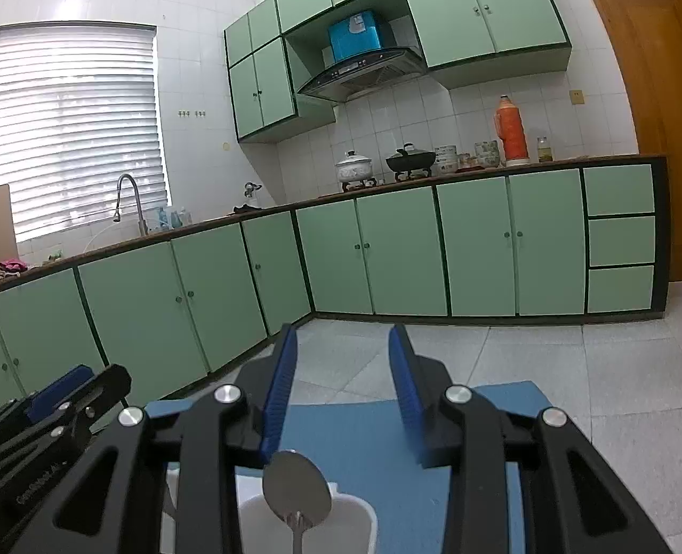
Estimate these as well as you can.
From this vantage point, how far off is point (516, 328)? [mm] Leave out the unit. 1458
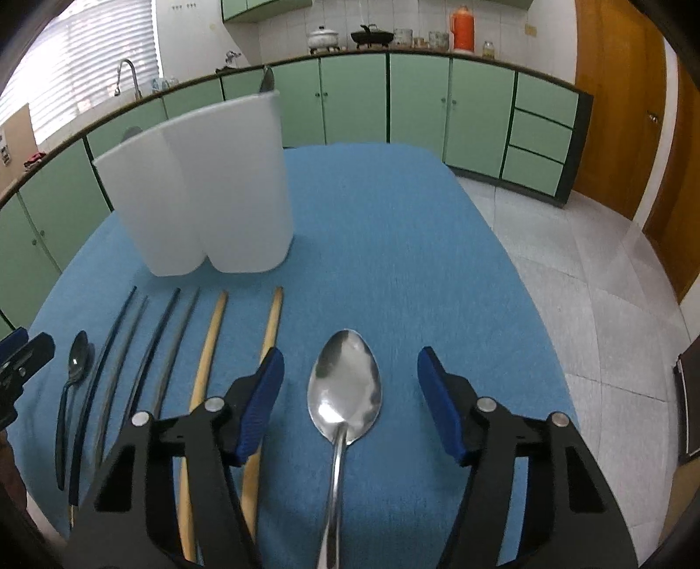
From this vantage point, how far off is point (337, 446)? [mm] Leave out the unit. 108
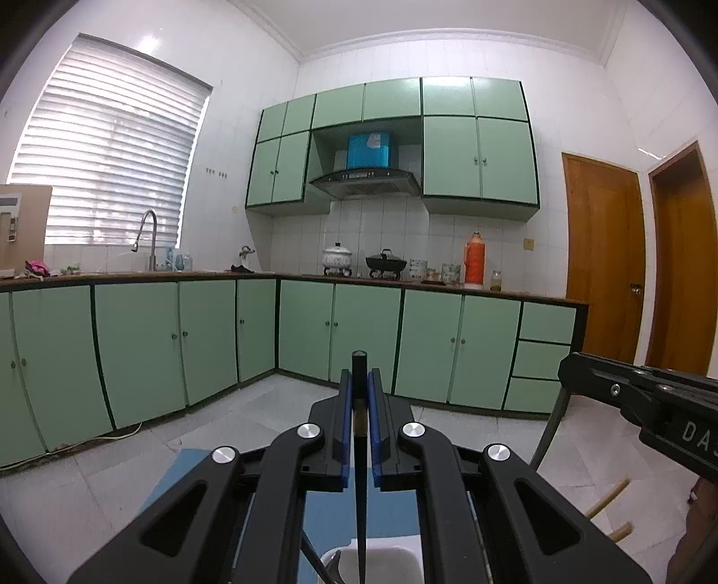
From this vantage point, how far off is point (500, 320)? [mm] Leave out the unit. 1449
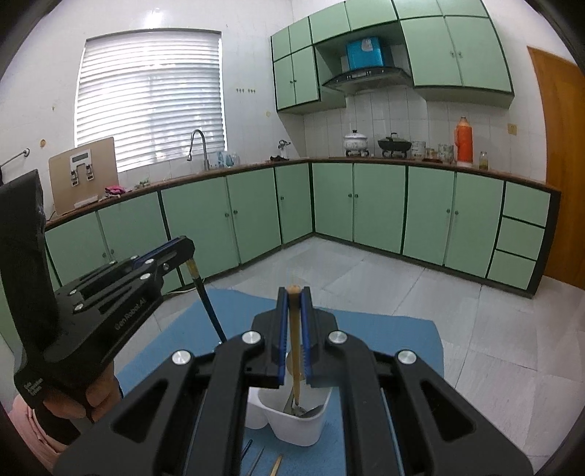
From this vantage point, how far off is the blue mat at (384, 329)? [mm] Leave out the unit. 407
